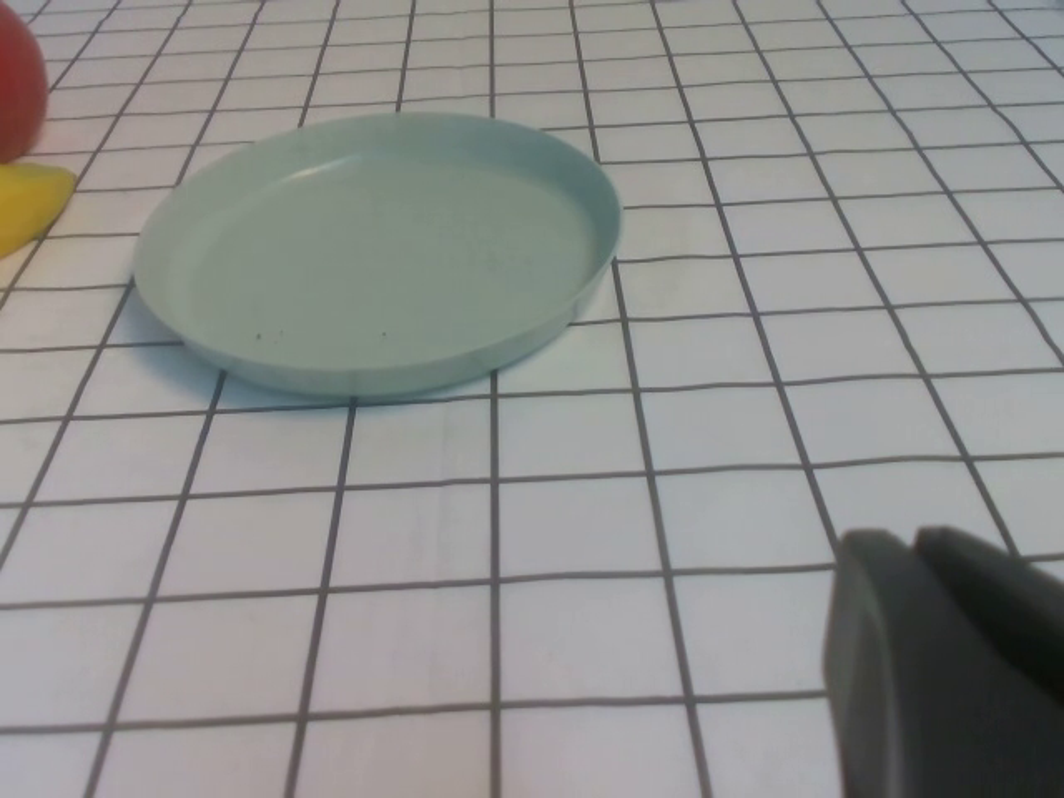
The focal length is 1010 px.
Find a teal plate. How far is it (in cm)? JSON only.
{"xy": [396, 253], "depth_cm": 42.5}
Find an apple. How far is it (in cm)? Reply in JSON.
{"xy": [24, 82], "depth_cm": 47.0}
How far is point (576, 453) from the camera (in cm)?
33.7
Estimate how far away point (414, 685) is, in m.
0.272
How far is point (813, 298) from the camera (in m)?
0.399
